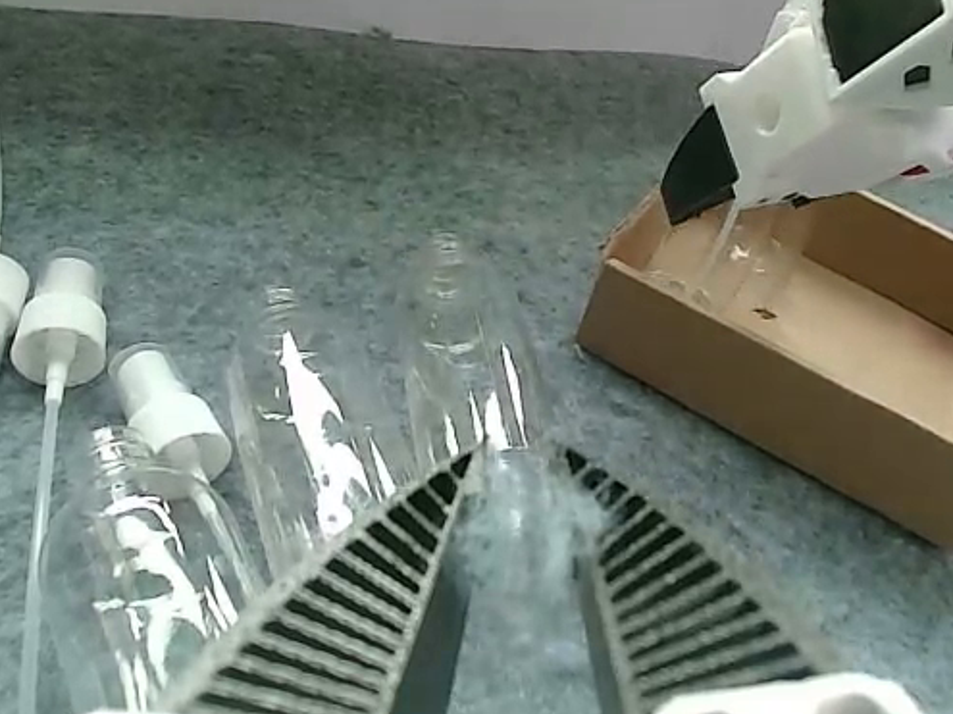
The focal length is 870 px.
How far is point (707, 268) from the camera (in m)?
0.390
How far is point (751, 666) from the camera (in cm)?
8.8
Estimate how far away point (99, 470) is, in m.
0.231
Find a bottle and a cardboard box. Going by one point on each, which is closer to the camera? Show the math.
Bottle: at (145, 568), depth ≈ 21.5 cm
Cardboard box: at (861, 343), depth ≈ 38.0 cm
Compare the depths: 21.5 < 38.0
Closer: bottle
